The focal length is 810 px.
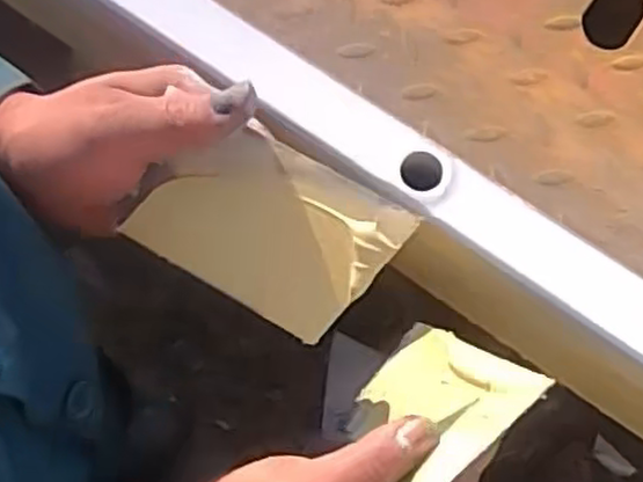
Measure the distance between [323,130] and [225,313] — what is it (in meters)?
1.11

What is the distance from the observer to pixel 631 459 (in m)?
1.45

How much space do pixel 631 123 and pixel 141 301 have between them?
1167 mm

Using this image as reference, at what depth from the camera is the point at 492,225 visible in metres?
0.42

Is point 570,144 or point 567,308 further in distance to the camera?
point 570,144

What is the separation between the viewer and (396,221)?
352 millimetres

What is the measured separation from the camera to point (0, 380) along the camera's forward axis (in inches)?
12.58

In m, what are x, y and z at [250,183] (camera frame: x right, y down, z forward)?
(-0.032, -0.026, 0.372)

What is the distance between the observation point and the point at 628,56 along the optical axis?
50.5cm

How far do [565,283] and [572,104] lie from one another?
0.14 metres

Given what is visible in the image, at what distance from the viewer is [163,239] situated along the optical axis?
38.7 centimetres

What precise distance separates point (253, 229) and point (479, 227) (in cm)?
12.1

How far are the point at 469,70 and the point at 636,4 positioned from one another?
0.12 metres

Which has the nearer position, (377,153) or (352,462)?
(352,462)

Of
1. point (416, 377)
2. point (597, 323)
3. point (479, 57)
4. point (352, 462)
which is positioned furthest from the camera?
point (479, 57)

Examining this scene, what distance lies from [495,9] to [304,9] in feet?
0.40

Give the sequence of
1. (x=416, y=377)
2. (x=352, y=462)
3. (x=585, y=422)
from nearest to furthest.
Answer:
(x=352, y=462), (x=416, y=377), (x=585, y=422)

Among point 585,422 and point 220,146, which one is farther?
point 585,422

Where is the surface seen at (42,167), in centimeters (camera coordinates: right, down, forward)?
(-12.7, -3.3, 37.0)

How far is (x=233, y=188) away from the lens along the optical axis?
1.231ft

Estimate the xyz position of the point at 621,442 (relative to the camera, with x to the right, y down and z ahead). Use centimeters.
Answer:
(53.8, 36.0, 145.9)

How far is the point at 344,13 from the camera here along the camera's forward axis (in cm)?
50.8

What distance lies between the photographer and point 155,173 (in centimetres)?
38.3
